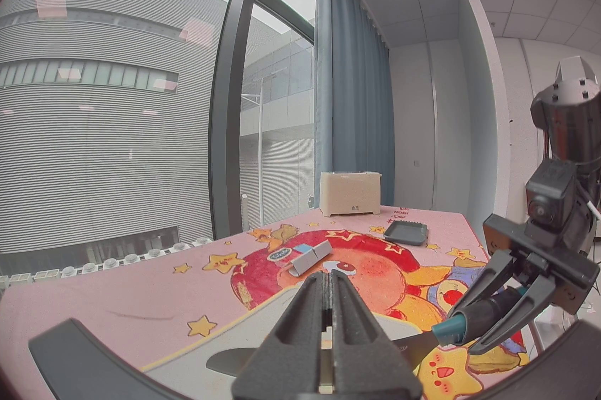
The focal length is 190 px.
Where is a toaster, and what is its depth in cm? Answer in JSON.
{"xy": [349, 192], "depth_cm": 69.1}
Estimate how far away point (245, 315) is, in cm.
19.7
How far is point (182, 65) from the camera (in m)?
0.635
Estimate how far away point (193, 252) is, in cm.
35.4
